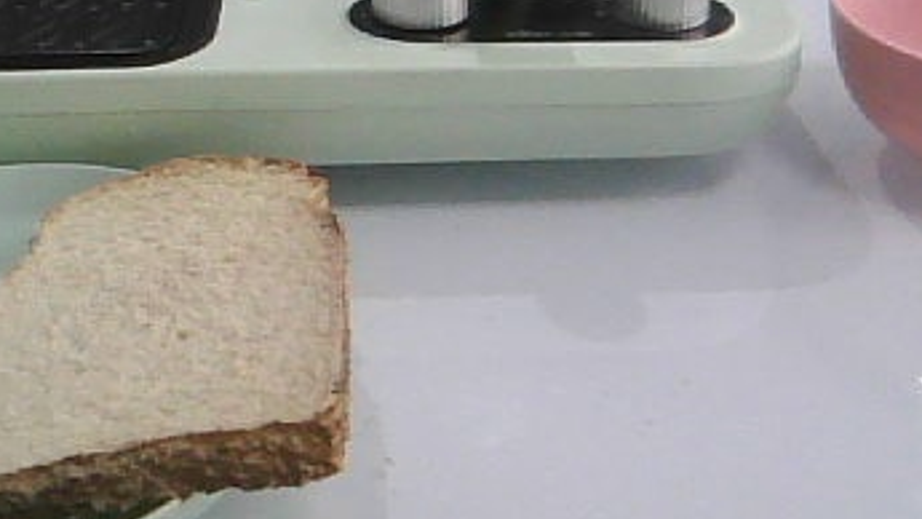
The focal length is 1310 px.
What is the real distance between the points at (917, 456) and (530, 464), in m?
0.101
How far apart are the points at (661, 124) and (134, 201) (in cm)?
17.2
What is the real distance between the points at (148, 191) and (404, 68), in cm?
9.1
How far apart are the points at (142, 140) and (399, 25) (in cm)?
9.4
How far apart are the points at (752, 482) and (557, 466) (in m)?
0.050
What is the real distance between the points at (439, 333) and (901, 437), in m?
0.131
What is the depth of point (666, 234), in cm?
44.6
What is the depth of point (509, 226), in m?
0.452
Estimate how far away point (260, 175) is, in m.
0.404
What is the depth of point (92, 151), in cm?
43.2
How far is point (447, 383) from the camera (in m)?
0.374
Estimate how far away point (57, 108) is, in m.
0.423
